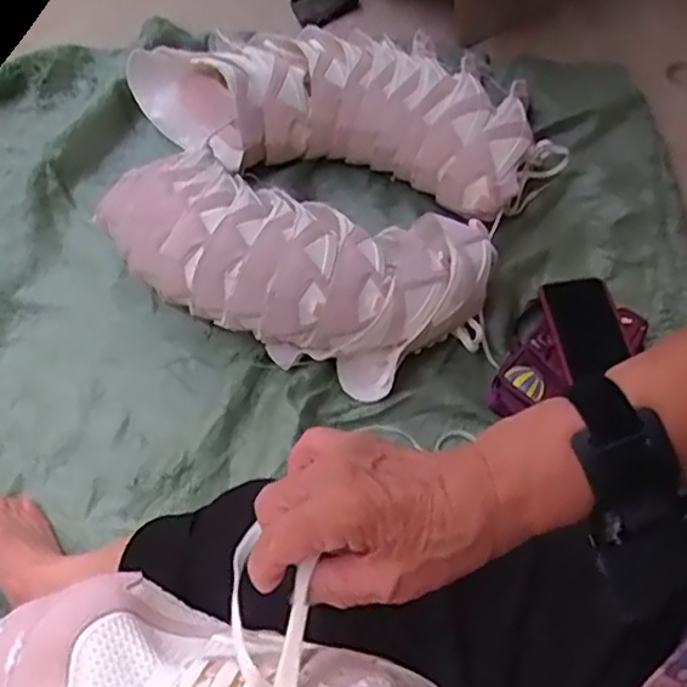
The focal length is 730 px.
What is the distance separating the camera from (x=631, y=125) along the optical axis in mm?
1003

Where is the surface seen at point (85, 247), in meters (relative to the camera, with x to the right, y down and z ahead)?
(-0.346, -0.129, 0.972)

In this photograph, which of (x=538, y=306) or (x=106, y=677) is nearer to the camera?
(x=106, y=677)

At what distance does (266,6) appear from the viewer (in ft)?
3.765

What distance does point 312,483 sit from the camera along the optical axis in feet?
1.046

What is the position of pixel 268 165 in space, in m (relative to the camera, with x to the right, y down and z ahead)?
(-0.103, -0.246, 1.002)

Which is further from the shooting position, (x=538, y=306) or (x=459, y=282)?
(x=538, y=306)

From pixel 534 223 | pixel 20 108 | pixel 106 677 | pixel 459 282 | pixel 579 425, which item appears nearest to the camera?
pixel 579 425

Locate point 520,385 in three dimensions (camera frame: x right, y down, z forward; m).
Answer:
(0.197, 0.047, 0.808)

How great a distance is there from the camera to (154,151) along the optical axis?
103.9cm

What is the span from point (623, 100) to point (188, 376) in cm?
71.6

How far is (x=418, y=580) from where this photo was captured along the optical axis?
305 mm

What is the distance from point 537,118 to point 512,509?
2.744 feet

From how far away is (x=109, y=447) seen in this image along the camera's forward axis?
2.690ft

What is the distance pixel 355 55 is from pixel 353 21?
244mm

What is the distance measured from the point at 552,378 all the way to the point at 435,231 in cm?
21.4

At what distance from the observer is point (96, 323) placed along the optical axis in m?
0.902

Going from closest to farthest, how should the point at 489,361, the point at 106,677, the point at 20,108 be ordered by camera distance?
1. the point at 106,677
2. the point at 489,361
3. the point at 20,108

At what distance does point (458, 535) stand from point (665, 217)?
0.804 m

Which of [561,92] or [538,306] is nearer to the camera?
[538,306]

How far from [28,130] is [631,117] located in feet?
2.854

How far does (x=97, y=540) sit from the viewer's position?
2.545 ft

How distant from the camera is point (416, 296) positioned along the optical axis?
2.554 feet
